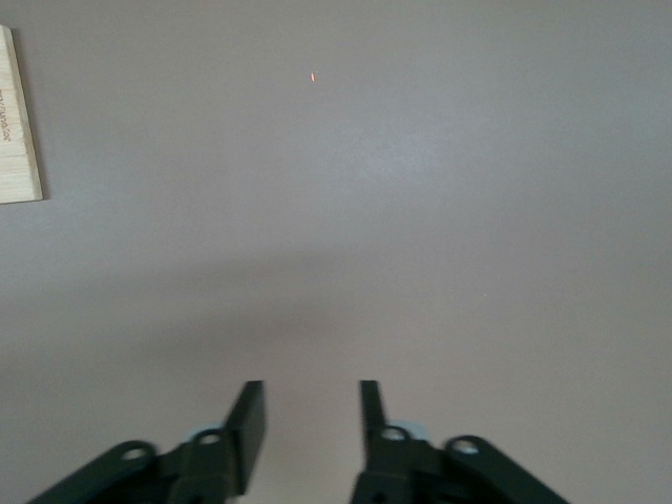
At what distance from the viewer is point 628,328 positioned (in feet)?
2.044

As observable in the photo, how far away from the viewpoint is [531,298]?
61.6 centimetres

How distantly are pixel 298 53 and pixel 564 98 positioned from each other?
15.09 inches

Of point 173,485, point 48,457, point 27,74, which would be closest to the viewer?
point 173,485

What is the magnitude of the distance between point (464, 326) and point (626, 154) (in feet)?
1.126

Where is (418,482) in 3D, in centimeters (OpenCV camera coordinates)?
(2.1, 6.0, 10.5)

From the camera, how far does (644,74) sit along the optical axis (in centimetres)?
57.2

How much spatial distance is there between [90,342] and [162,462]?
0.617 m

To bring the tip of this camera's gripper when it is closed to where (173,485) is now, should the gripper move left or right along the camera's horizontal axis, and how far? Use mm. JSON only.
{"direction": "left", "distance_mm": 26}

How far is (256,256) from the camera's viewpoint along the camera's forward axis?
0.605m

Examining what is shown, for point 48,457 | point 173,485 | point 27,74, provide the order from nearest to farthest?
1. point 173,485
2. point 27,74
3. point 48,457

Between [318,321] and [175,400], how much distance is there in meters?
0.260

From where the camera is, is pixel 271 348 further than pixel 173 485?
Yes

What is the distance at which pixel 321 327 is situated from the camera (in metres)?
0.621

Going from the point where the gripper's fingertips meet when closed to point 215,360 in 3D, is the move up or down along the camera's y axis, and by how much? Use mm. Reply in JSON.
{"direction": "down", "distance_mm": 106}

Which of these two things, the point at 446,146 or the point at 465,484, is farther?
the point at 446,146

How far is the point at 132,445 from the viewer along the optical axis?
0.360 ft

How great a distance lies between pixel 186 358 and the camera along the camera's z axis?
2.055 feet

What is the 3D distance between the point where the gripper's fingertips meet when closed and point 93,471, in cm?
8.2

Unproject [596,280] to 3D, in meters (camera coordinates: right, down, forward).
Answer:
(0.393, 0.041, 0.613)

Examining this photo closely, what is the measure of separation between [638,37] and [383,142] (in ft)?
1.260

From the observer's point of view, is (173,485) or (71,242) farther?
(71,242)

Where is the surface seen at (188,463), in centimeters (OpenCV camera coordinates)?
(-4.0, 5.5, 10.6)

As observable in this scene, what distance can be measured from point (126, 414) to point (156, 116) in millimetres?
462

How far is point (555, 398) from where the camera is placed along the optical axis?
2.094 ft

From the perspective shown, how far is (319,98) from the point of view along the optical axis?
1.885 feet

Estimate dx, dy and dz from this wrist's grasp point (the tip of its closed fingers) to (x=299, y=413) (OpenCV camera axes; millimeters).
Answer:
(-51, 192, 476)
